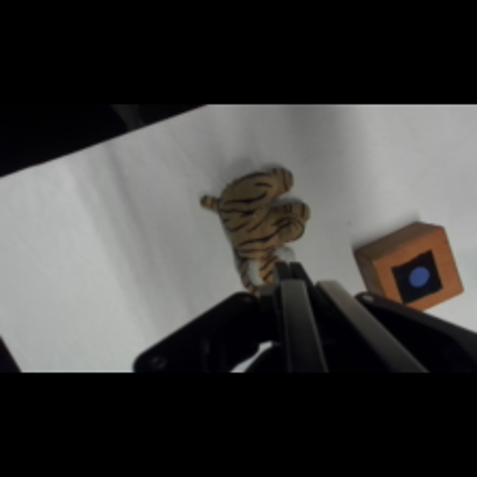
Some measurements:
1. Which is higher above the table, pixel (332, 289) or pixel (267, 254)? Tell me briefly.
It's pixel (332, 289).
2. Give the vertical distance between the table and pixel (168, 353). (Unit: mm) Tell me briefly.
Its height is 227 millimetres.
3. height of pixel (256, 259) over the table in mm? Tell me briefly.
Its height is 49 millimetres.
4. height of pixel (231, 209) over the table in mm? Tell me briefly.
It's 46 millimetres up.
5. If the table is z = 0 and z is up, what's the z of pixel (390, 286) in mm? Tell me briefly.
It's 37 millimetres up.
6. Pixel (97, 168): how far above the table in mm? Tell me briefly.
Its height is 0 millimetres.
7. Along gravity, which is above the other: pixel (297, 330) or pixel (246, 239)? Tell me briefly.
Pixel (297, 330) is higher.
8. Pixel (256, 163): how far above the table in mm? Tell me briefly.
Its height is 0 millimetres.
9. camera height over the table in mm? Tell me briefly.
It's 303 millimetres up.
